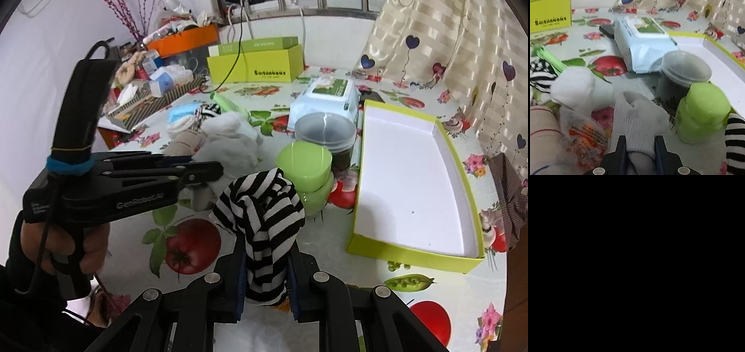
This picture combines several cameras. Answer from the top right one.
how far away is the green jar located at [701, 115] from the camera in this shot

0.148 meters

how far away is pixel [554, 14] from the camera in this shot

0.365 meters

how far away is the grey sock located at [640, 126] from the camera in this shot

0.109 meters

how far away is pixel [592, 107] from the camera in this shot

0.173 meters

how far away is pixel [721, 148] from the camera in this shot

0.180 meters

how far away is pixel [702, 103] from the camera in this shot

0.150 meters

